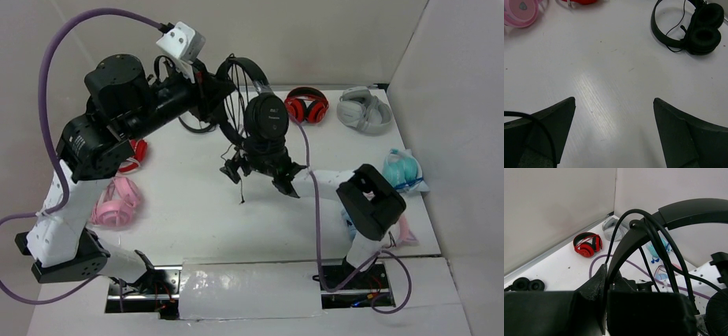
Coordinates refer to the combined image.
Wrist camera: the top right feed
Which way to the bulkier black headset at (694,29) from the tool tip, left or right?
right
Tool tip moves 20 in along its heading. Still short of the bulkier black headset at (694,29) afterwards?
nope
